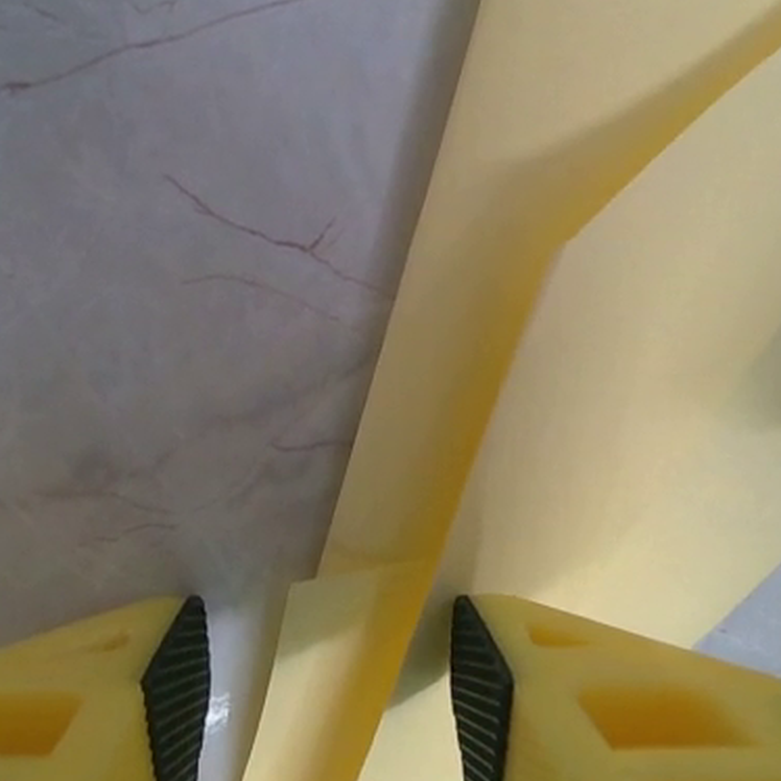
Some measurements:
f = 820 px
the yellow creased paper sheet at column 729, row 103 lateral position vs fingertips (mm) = 49 right
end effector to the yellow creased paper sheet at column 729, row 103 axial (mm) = 33
